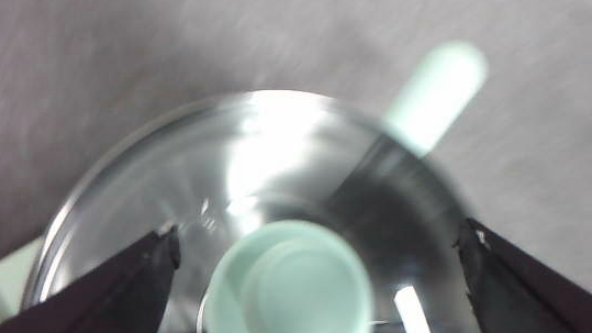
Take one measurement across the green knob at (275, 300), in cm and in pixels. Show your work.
True span ≈ 4.8 cm
Edge pixels: (207, 300), (373, 300)
Span in the image = 373 - 207 = 166 px
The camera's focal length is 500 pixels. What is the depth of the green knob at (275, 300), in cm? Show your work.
Distance = focal length · true span / span in the image = 500 · 4.8 / 166 = 14.5 cm
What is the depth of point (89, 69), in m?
0.340
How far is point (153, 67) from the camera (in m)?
0.349
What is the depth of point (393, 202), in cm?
21.1
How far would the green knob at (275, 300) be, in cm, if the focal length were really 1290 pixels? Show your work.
Distance = focal length · true span / span in the image = 1290 · 4.8 / 166 = 37.3 cm
